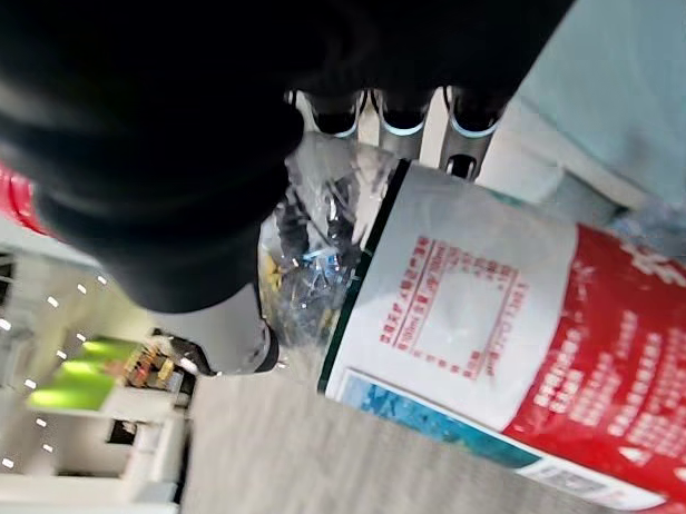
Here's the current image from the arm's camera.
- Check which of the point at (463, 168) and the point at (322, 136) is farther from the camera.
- The point at (463, 168).
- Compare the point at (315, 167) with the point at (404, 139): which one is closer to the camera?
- The point at (315, 167).
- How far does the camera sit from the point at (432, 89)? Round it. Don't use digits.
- Eight centimetres.
